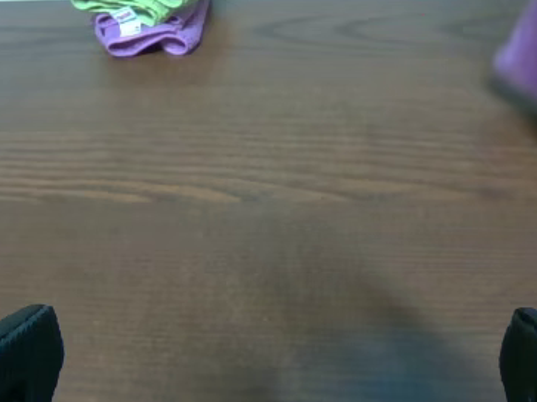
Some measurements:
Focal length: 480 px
- Could you estimate how far the mauve cloth at (176, 34) is from the fingertips of the gripper?
- 41.0 centimetres.
